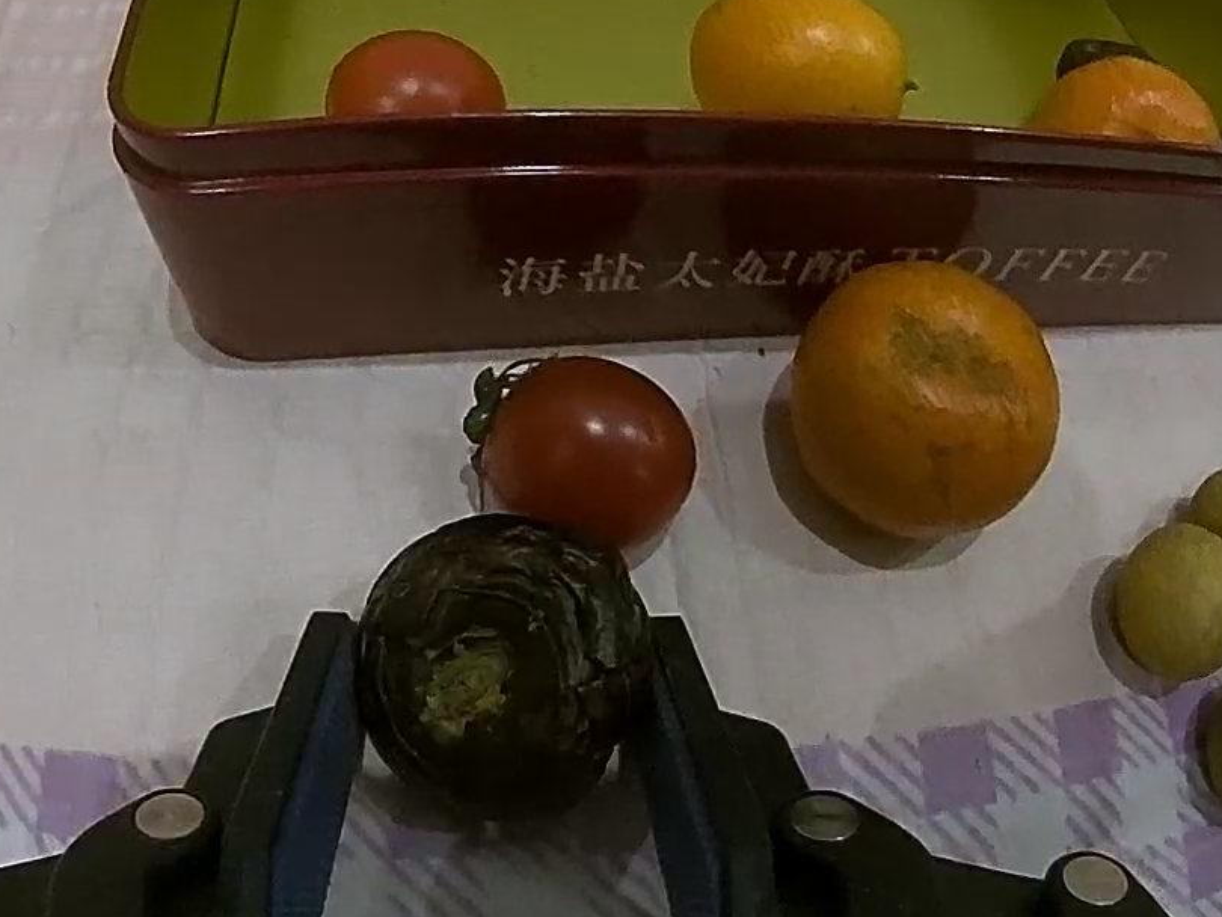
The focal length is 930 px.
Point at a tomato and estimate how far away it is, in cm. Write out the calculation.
Pixel: (399, 74)
Edges: (330, 74), (491, 70)
Size in pixels = √((491 - 330)² + (74 - 70)²) = 161 px
True size ≈ 2.7 cm
Distance from the camera = focal length · true size / size in pixels = 930 · 2.7 / 161 = 15.6 cm
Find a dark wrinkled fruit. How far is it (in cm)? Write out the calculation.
Pixel: (500, 653)
Edges: (423, 791), (574, 535)
Size in pixels = √((574 - 423)² + (791 - 535)²) = 297 px
True size ≈ 3.6 cm
Distance from the camera = focal length · true size / size in pixels = 930 · 3.6 / 297 = 11.3 cm
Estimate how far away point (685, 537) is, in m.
0.135
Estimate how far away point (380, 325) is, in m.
0.142
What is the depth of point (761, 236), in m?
0.127
